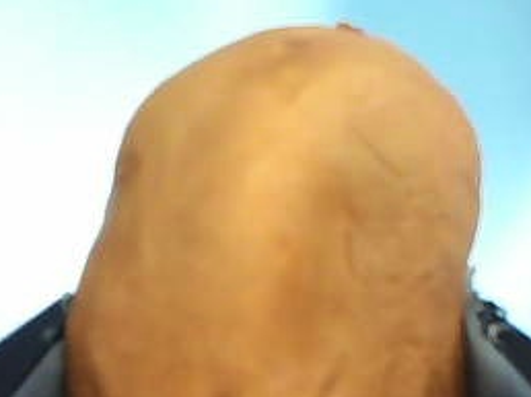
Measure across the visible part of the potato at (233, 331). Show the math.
Real size ≈ 4.8 cm
Opposite edges: (69, 326), (464, 339)
Size in the image = √((464 − 69)² + (339 − 326)²) = 395 px
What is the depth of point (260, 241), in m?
0.101
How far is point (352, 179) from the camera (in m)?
0.106
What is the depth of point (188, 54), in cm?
22.2
